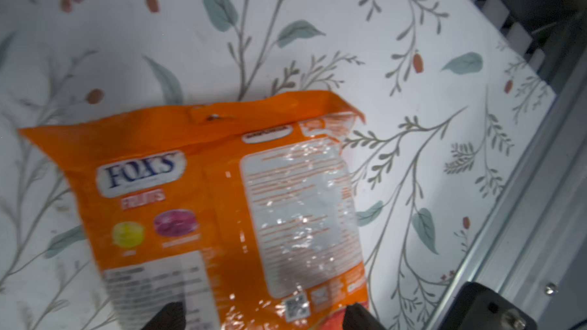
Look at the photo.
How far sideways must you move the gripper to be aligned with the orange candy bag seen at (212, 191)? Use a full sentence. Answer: The off-center distance of the orange candy bag seen at (212, 191) from the gripper centerline is 1.0 inches to the left.
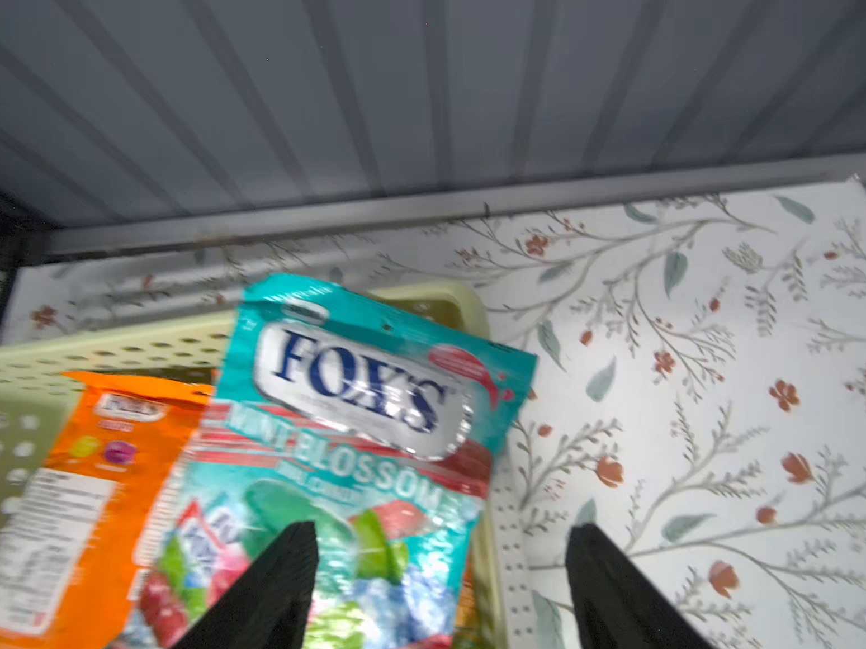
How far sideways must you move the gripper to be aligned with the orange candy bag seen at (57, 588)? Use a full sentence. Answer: The off-center distance of the orange candy bag seen at (57, 588) from the gripper centerline is 7.0 inches to the left.
